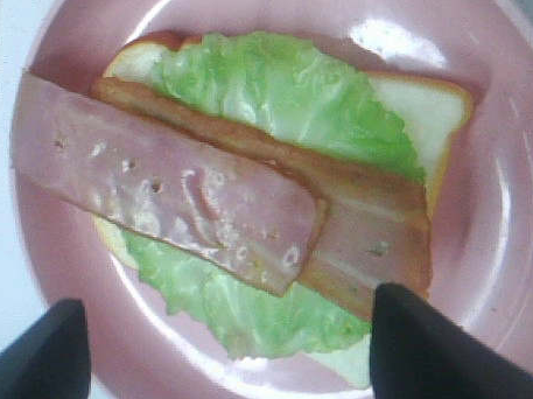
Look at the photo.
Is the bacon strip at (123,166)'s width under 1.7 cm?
no
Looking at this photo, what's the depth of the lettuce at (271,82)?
18.8 cm
